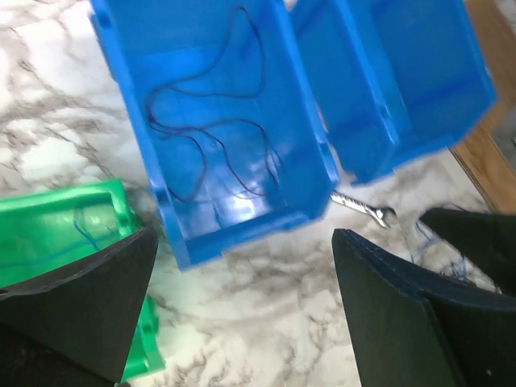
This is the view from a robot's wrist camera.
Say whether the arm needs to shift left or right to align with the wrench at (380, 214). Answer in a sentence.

With the gripper as reference, the wrench at (380, 214) sits to the right.

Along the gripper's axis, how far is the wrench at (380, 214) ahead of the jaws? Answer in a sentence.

The forward distance from the fingertips along the gripper's pointing direction to the wrench at (380, 214) is 16.6 centimetres.

